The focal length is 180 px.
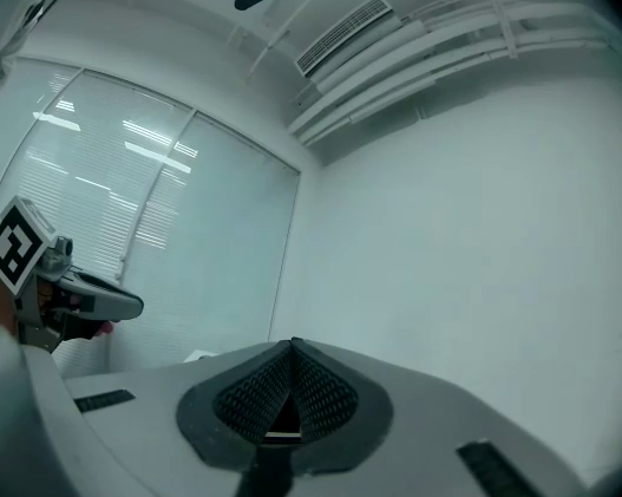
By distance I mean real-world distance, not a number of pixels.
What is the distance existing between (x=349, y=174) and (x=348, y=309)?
1255 millimetres

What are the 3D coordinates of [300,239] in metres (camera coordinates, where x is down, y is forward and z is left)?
(-0.088, 1.647, 0.098)

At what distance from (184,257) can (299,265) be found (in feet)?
3.093

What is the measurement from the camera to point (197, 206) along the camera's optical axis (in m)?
1.057

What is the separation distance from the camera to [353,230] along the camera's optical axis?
1437 mm

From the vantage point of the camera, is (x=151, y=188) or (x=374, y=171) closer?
(x=151, y=188)

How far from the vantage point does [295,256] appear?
62.35 inches

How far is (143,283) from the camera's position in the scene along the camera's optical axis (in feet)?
2.542

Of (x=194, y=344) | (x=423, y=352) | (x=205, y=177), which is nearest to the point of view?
(x=423, y=352)

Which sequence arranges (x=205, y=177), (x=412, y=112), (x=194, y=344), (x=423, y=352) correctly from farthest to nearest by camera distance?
(x=412, y=112)
(x=205, y=177)
(x=194, y=344)
(x=423, y=352)

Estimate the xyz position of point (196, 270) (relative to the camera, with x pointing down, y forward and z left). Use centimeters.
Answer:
(14.6, 101.5, 74.6)

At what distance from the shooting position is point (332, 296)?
4.509ft

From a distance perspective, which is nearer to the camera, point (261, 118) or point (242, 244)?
point (242, 244)

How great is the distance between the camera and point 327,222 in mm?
1680

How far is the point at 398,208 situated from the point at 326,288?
82.6cm

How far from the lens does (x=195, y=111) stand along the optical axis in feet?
3.381

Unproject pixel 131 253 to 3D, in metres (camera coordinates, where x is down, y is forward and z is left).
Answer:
(0.021, 0.743, 1.045)

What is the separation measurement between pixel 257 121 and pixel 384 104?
116.8 cm

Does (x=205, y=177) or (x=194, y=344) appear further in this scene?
(x=205, y=177)

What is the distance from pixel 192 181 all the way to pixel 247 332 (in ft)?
3.868

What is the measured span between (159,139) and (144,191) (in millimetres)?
410

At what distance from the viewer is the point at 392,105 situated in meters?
1.522

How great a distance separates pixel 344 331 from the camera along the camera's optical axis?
3.931ft
